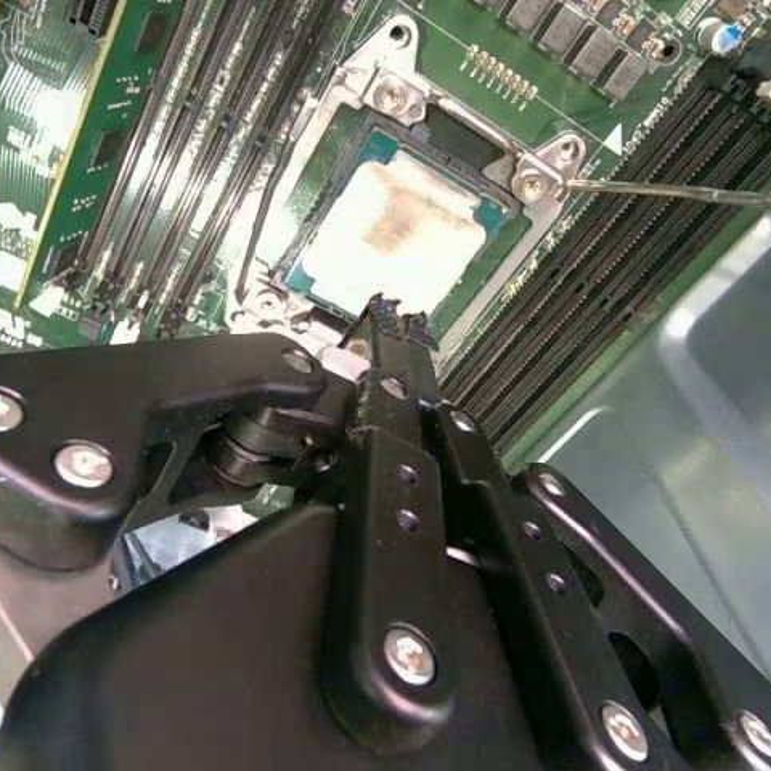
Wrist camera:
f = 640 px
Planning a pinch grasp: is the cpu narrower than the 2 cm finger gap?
no
